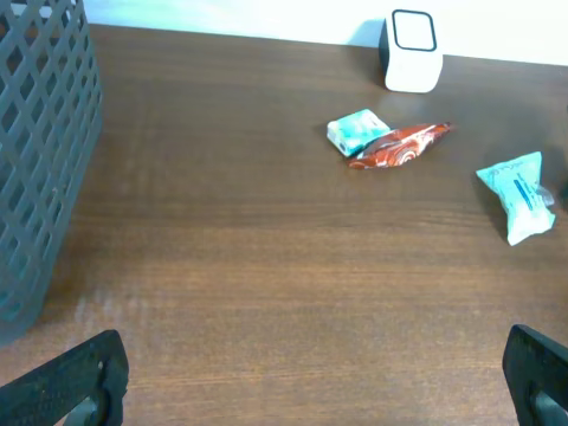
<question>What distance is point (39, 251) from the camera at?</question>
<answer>347 mm</answer>
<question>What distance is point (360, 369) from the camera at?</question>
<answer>357 mm</answer>
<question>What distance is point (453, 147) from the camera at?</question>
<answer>561 mm</answer>
